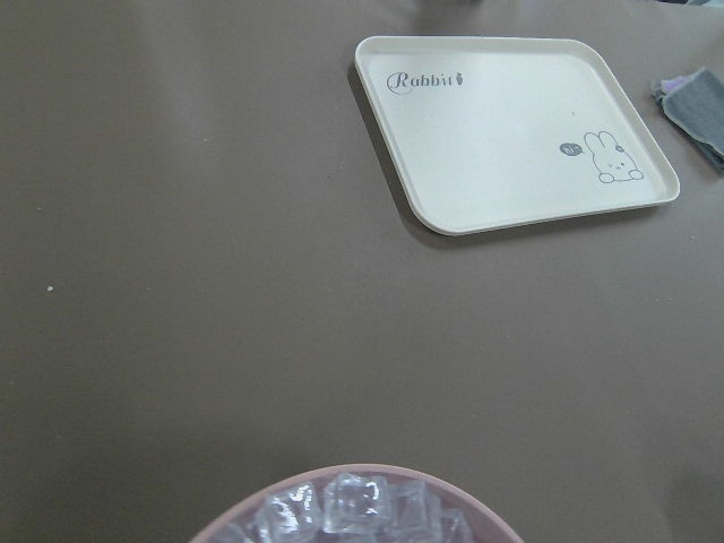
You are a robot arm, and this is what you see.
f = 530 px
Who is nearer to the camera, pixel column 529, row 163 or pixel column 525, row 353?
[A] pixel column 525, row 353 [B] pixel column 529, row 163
[A] pixel column 525, row 353
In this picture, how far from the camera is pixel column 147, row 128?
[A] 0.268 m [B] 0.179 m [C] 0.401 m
[C] 0.401 m
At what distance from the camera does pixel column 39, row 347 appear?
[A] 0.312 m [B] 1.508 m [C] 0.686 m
[A] 0.312 m
